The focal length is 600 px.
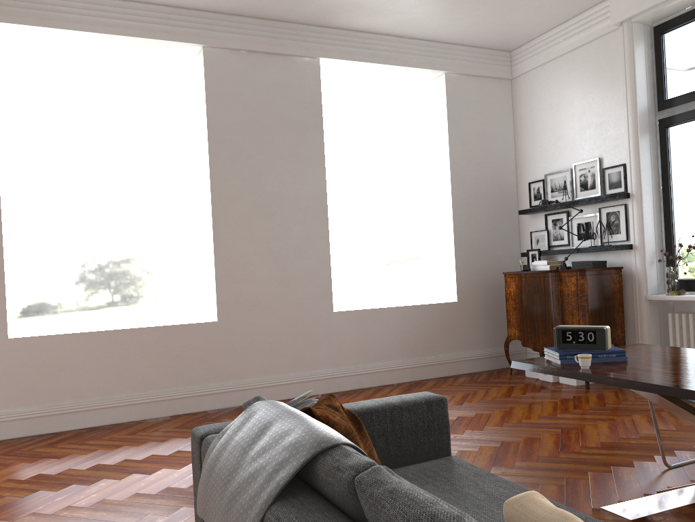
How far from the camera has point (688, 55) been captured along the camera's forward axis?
19.1 ft

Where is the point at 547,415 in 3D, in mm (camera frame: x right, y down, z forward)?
(1684, 1190, 5070)

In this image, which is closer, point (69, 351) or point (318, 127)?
point (69, 351)

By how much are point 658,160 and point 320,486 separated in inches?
227

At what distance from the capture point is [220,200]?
6.11 metres

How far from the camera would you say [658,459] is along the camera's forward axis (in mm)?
3810

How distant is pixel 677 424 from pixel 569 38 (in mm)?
4344

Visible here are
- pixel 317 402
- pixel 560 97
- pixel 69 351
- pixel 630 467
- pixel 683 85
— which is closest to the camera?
pixel 317 402

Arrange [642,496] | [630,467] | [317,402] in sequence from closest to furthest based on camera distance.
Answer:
[317,402] → [642,496] → [630,467]

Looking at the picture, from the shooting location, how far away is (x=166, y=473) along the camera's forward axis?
13.4 ft

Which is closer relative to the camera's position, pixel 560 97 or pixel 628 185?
pixel 628 185

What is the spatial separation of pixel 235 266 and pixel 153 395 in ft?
4.87

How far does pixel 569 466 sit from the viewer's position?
3773 millimetres

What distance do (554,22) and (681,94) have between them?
1693 mm

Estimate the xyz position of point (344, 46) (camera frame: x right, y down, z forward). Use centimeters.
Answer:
(-3, -253, 669)

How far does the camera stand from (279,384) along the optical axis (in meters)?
6.31

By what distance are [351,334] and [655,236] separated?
3.31m

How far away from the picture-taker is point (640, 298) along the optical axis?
20.0ft

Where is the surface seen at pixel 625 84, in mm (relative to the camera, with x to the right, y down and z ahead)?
(2826, -1924, 6118)

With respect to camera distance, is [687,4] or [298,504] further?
[687,4]

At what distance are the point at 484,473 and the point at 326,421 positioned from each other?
0.78m

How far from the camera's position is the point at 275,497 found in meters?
1.69

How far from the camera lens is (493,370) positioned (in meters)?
7.40
